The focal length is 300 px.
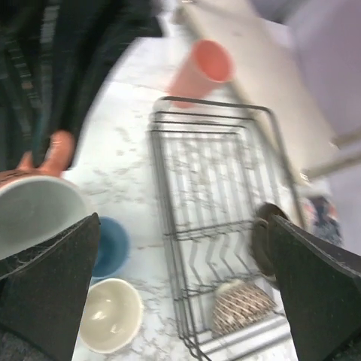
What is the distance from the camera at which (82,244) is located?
126 millimetres

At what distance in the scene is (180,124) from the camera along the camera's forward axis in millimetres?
604

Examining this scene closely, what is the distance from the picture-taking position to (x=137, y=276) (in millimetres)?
487

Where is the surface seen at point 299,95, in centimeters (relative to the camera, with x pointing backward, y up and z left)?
(-71.0, 20.9, -29.2)

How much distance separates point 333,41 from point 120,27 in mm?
792

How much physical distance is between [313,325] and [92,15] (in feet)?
0.56

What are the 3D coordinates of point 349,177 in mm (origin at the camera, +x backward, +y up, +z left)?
(-730, 9, -428)

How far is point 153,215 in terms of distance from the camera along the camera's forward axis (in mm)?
528

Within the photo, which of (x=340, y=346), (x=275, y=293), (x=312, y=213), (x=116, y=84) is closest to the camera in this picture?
(x=340, y=346)

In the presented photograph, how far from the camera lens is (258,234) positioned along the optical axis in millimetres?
538

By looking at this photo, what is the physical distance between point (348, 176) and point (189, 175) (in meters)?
0.43

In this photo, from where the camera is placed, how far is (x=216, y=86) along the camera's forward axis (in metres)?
0.52

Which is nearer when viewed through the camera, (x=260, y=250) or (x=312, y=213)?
(x=260, y=250)

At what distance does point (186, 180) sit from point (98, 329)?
0.984ft

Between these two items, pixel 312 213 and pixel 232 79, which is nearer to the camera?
pixel 232 79

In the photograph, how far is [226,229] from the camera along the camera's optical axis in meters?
0.59

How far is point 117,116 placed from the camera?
1.791 ft
